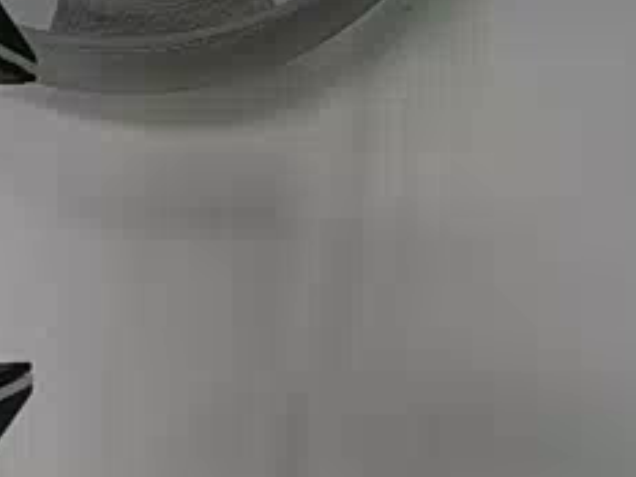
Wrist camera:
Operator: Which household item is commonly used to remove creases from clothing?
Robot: An iron
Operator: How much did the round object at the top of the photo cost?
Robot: The photo does not show what the round object cost, so its price cannot be determined.
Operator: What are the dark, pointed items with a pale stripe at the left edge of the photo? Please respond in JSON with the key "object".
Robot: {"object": "gripper fingers"}
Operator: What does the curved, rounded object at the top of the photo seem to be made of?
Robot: Possibly plastic, glass or metal
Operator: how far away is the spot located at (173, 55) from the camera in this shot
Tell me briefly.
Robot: 0.207 m or so.
